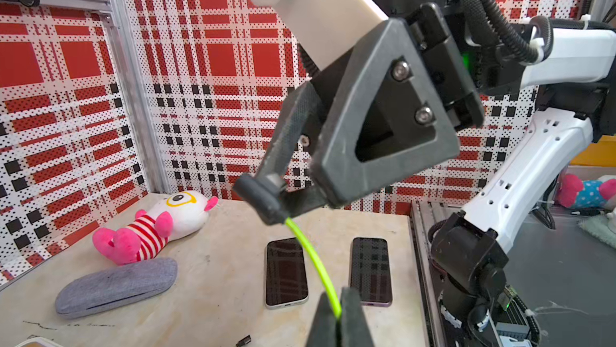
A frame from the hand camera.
I'm wondering whether the unplugged black phone at (368, 271) is less wide than 3 cm.
=> No.
Find the distance between the unplugged black phone at (368, 271) and the camera.
=> 49.2 cm.
